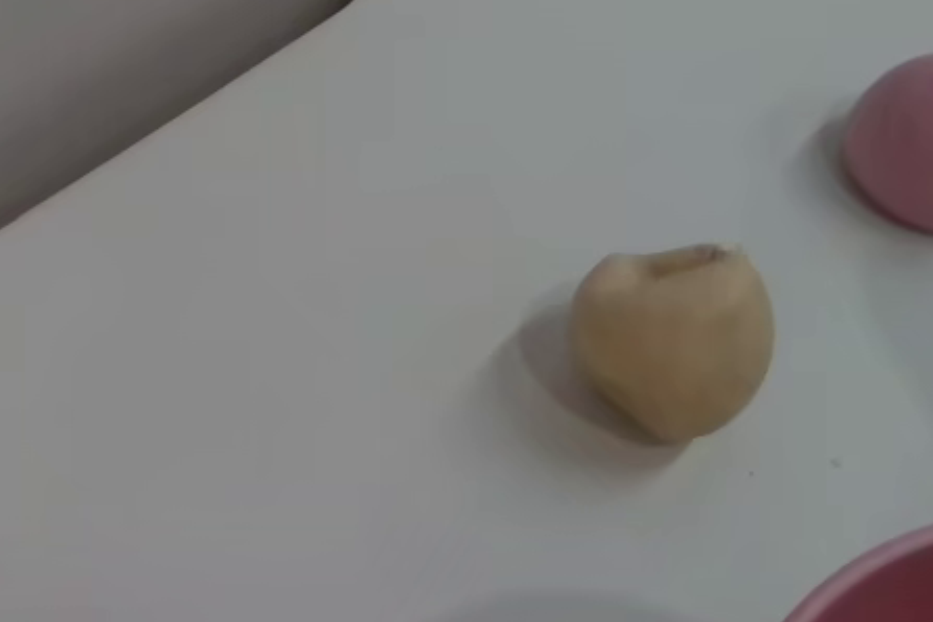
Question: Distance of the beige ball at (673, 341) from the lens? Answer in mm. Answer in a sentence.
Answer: The beige ball at (673, 341) lies at roughly 346mm from the camera.

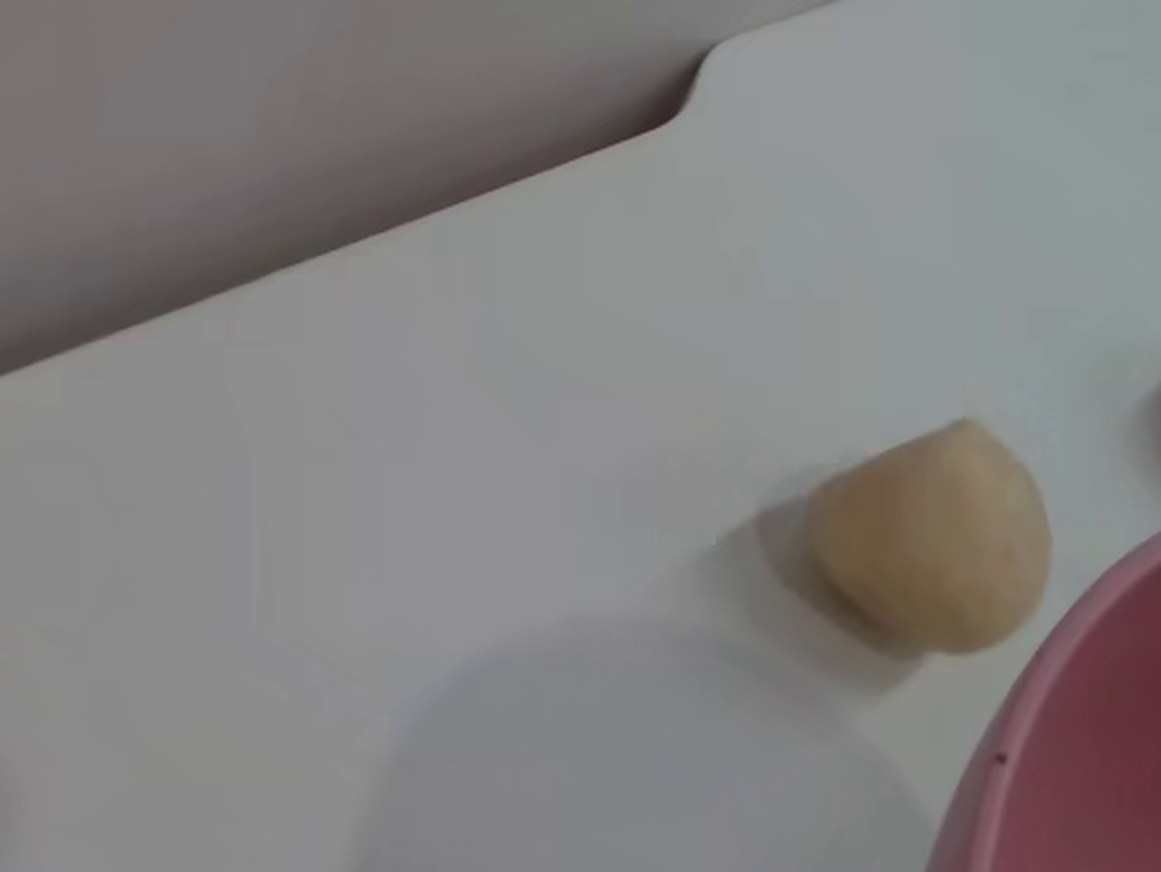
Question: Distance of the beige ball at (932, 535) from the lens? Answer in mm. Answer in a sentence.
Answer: The beige ball at (932, 535) lies at roughly 365mm from the camera.

